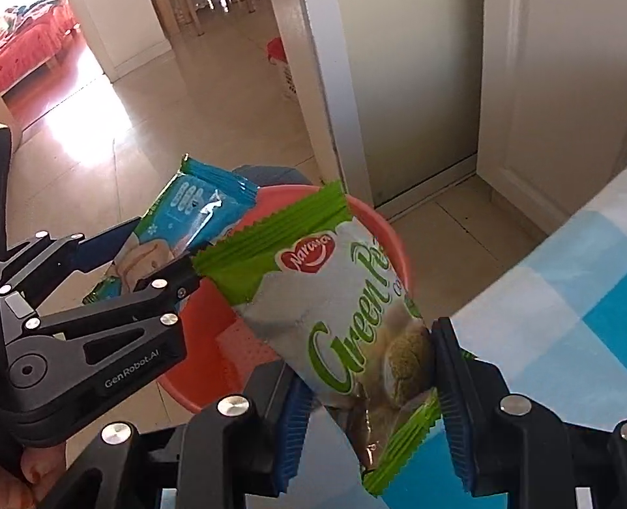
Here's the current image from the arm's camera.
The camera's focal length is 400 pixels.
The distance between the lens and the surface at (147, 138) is 1.5 metres.
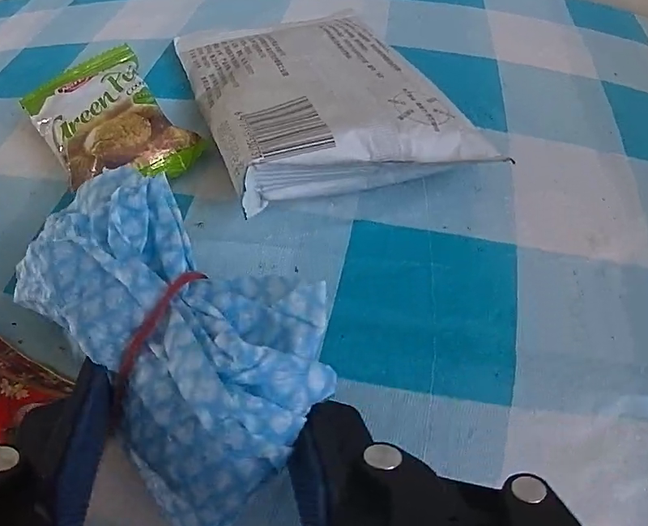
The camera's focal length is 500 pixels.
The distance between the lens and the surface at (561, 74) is 0.2 metres.
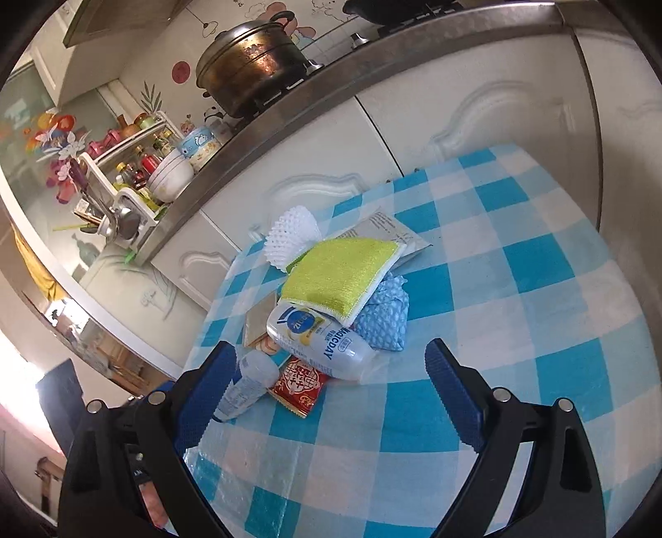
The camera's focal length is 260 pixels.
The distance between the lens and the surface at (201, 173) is 0.4 metres.
